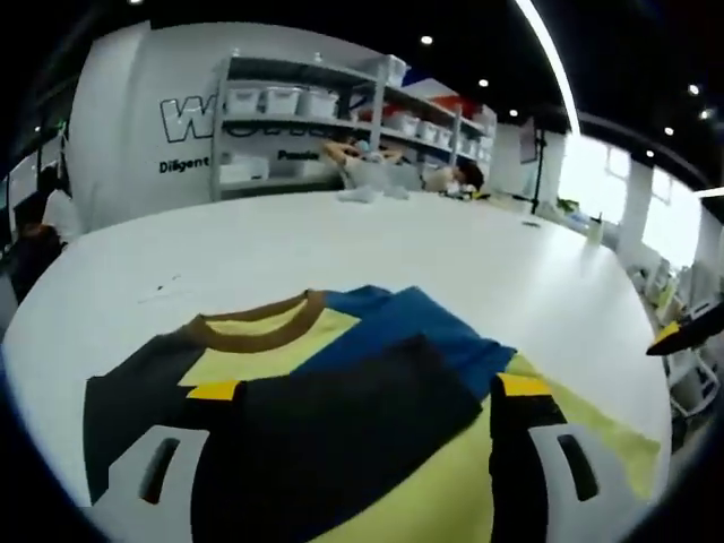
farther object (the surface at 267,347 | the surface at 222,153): surface at 222,153
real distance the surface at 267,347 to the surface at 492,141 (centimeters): 533.9
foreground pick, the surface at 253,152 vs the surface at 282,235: surface at 282,235
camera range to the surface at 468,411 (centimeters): 13.4
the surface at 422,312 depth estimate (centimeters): 23.0
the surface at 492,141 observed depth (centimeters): 392.9
